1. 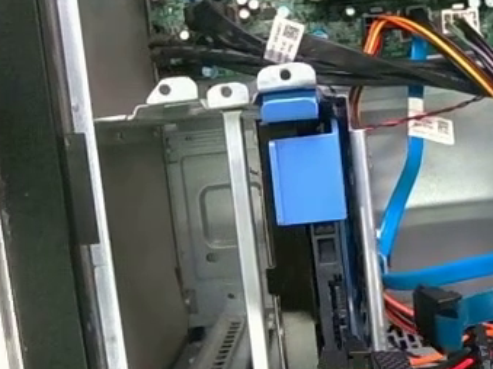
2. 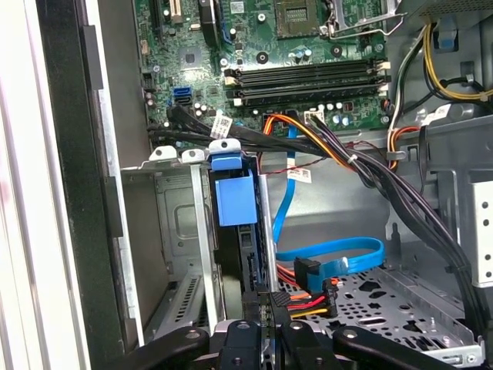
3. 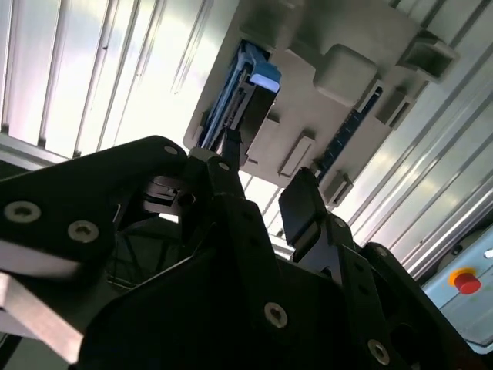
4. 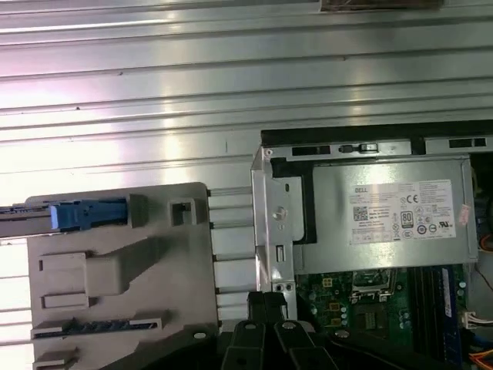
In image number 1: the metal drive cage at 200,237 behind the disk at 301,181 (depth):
16.7 cm.
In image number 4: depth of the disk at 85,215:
24.3 cm.
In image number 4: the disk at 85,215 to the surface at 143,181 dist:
13.6 cm.
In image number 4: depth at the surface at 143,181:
37.6 cm.
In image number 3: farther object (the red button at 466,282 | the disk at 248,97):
The red button.
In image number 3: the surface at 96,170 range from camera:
8.2 cm.
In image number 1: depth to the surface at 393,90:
29.3 cm.
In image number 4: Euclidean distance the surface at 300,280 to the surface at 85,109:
33.6 cm.
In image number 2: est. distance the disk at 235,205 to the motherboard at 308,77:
19.1 cm.
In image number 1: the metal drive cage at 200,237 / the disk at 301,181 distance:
17.5 cm.
